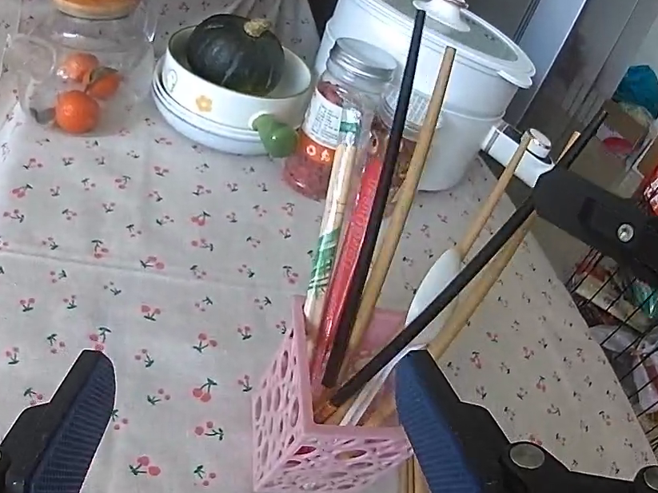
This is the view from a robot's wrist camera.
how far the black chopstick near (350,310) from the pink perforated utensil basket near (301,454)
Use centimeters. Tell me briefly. My estimate is 7.5cm.
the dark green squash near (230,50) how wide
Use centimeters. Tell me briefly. About 9.8cm, judging by the image.
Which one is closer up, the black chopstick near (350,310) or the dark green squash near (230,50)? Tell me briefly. The black chopstick sits closer.
